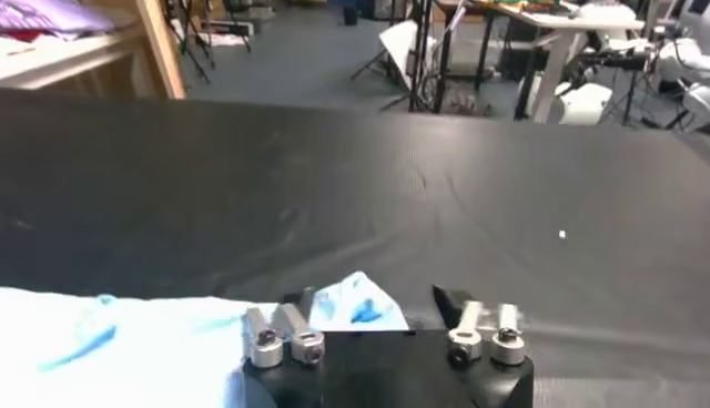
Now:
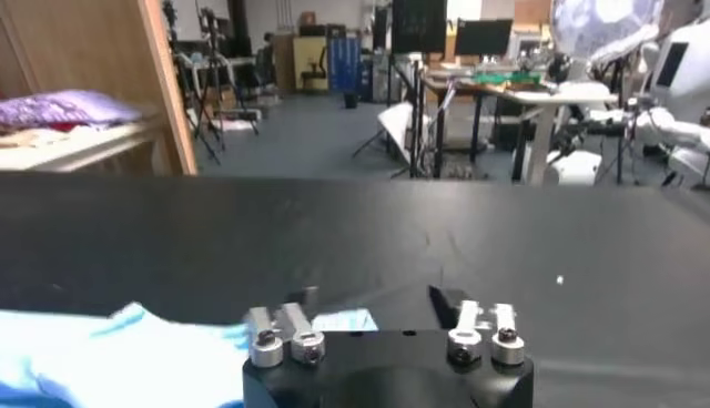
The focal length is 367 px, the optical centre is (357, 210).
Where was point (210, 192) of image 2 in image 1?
[191, 120]
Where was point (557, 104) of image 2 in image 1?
[575, 30]
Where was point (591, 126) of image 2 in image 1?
[609, 57]
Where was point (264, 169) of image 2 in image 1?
[257, 90]
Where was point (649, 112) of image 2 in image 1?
[675, 43]
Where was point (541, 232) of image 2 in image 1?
[546, 178]
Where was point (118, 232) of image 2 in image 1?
[90, 163]
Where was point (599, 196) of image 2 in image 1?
[609, 138]
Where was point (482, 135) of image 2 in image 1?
[488, 62]
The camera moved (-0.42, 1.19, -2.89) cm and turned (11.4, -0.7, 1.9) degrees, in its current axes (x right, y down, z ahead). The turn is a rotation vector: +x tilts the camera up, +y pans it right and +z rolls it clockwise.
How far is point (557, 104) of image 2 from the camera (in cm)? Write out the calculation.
In image 1: (575, 30)
Lens distortion: small
With the camera's turn undone = (575, 30) rotated by (-11.4, 0.7, -1.9) degrees = (560, 106)
Disparity in x = 560 − 557 = 3 px, too small to triangulate
Depth ≈ 130.1 cm
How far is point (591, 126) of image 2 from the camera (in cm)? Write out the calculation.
In image 1: (609, 57)
Lens distortion: small
With the camera's turn undone = (609, 57) rotated by (-11.4, 0.7, -1.9) degrees = (596, 129)
Disparity in x = 596 − 591 = 5 px, too small to triangulate
Depth ≈ 126.9 cm
